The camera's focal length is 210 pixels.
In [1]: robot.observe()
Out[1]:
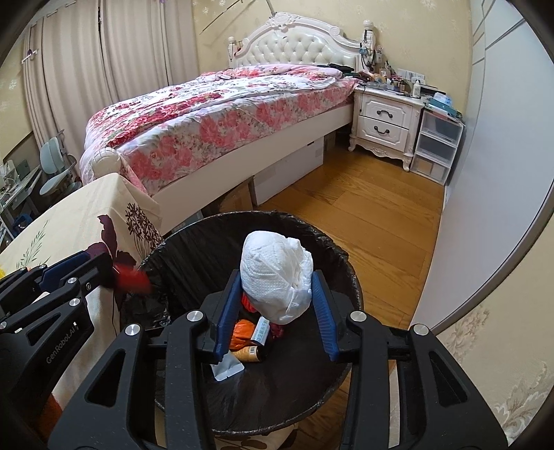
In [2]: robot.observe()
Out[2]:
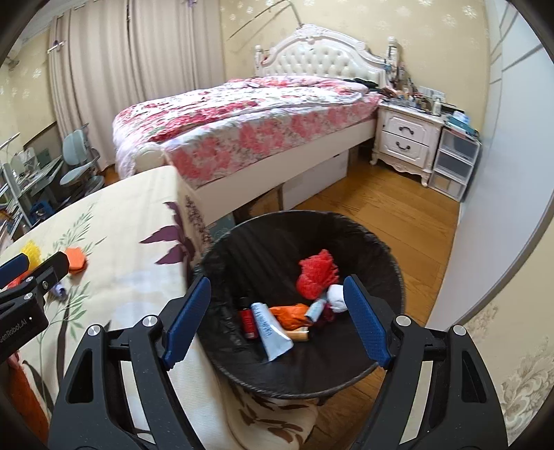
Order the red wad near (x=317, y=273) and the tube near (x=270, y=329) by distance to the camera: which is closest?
Should be the tube.

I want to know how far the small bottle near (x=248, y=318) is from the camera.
0.301 metres from the camera.

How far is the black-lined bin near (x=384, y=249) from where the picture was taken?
About 0.269 metres.

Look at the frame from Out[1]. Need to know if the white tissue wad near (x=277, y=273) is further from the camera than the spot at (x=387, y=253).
No

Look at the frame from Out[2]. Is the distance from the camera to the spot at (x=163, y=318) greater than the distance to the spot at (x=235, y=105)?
No

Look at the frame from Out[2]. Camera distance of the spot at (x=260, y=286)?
The camera is 0.329 metres from the spot at (x=260, y=286).

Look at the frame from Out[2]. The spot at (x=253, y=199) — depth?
About 1.001 metres.

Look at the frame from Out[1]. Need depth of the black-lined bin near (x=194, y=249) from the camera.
Approximately 0.284 metres.

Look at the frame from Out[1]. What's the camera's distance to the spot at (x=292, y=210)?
It's 1.167 metres away.

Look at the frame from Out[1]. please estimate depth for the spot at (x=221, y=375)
Around 0.214 metres.

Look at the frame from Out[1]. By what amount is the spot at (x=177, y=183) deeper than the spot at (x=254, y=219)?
Close to 0.396 metres.

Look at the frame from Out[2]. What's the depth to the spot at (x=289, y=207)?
About 1.257 metres from the camera.

